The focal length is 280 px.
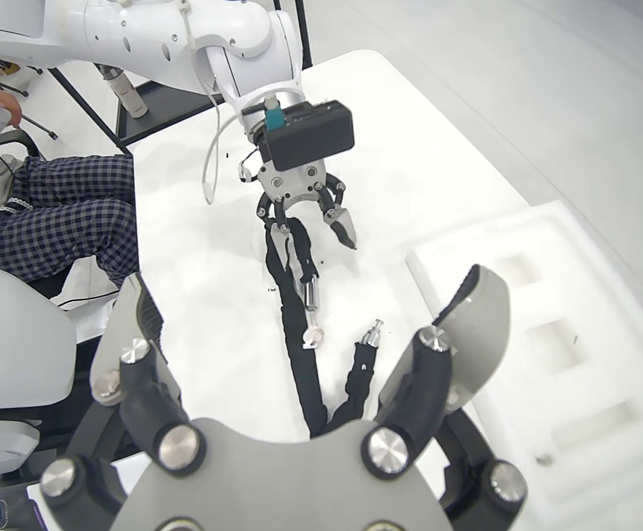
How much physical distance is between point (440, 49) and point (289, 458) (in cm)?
206.4

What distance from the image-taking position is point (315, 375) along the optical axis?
1.115 ft

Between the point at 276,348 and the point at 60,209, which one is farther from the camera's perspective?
the point at 60,209

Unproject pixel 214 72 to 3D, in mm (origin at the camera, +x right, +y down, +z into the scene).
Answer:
(-116, -211, 280)

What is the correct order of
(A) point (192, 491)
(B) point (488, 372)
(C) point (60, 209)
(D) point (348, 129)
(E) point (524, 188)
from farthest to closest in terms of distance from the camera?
(E) point (524, 188), (C) point (60, 209), (D) point (348, 129), (B) point (488, 372), (A) point (192, 491)

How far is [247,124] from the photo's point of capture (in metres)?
0.290

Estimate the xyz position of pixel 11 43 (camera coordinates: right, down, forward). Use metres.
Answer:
(-0.339, -0.245, 0.233)

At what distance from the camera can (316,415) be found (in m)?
0.321

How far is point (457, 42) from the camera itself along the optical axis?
5.075 ft

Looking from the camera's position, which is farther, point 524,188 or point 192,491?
point 524,188

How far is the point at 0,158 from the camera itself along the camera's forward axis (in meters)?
0.587

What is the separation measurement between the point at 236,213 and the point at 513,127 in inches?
54.68

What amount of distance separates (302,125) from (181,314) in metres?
0.337

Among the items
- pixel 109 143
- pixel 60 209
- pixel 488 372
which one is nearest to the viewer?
pixel 488 372

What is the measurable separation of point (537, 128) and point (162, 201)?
155.1 cm

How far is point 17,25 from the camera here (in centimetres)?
22.3

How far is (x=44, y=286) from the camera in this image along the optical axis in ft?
2.121

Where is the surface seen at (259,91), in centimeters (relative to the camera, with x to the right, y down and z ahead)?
(-6.8, -18.9, 28.7)

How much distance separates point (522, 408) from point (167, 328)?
0.455 meters

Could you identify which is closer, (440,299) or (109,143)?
(440,299)

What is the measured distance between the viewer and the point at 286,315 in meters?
0.370

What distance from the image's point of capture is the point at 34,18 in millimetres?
230

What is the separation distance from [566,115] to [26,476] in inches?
89.02
